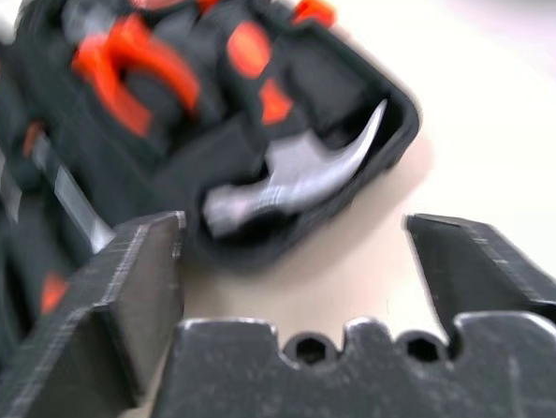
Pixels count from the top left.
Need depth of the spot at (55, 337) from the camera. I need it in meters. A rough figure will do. Somewhere near 0.06 meters.
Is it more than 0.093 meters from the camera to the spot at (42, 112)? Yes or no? Yes
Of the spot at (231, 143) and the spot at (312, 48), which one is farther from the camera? The more distant is the spot at (312, 48).
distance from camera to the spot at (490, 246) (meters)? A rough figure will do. Estimated at 0.07 meters.
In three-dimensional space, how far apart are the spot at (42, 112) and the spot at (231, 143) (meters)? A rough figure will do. Best guess: 0.11 meters.
